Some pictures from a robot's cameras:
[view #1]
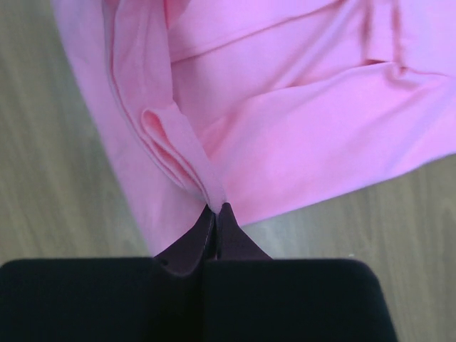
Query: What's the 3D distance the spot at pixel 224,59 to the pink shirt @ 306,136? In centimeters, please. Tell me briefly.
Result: It's about 8.9 centimetres.
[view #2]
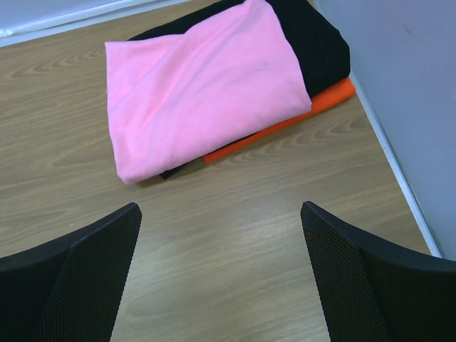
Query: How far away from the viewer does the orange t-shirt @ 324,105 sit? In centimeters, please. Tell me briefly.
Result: 38.1 centimetres or so.
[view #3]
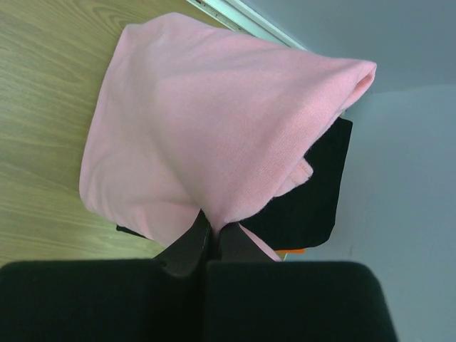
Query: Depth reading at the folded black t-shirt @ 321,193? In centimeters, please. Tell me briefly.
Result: About 40.7 centimetres from the camera.
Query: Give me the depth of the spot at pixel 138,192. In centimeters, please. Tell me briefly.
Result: I'd say 19.7 centimetres.
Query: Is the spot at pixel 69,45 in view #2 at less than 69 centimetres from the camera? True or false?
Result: true
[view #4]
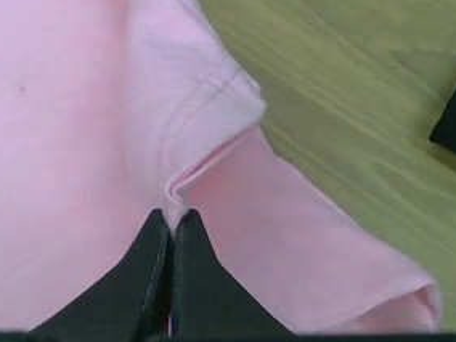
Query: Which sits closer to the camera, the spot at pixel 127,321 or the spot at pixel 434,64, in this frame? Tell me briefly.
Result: Looks like the spot at pixel 127,321.
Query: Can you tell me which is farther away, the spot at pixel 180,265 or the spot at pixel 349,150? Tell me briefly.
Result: The spot at pixel 349,150 is deeper.
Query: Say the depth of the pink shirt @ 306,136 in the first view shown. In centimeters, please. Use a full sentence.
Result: The camera is 22.8 centimetres from the pink shirt @ 306,136 in the first view shown.
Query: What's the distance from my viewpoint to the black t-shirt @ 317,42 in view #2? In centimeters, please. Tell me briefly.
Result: Somewhere near 37.5 centimetres.
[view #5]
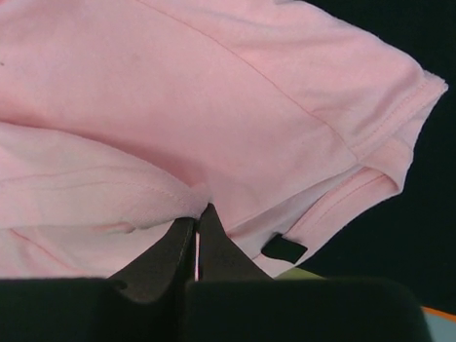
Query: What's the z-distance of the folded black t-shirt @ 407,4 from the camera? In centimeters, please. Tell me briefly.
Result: 19.9 centimetres, roughly.
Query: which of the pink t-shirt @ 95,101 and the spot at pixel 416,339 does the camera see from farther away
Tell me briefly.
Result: That would be the pink t-shirt @ 95,101.
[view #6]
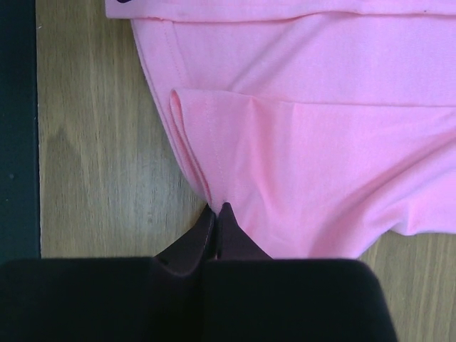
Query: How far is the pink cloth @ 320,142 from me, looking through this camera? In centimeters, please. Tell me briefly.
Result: 18.0 centimetres or so.
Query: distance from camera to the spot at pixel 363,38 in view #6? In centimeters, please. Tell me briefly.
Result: Depth: 17.0 centimetres.
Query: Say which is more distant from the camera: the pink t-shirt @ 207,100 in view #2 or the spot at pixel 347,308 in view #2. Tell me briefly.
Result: Looks like the pink t-shirt @ 207,100 in view #2.
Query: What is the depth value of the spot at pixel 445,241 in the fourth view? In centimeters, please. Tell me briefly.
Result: Depth: 31.2 centimetres.
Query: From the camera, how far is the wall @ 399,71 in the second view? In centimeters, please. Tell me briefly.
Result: About 35.9 centimetres.
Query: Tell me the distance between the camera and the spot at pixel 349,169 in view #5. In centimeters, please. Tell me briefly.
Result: Depth: 20.4 centimetres.
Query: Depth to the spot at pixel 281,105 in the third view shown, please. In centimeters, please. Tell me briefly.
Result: It's 12.7 centimetres away.
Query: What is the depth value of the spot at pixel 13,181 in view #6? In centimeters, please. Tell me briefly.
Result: Maybe 18.2 centimetres.
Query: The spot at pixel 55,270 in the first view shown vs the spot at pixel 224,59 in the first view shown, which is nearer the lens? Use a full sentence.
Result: The closer one is the spot at pixel 55,270 in the first view shown.
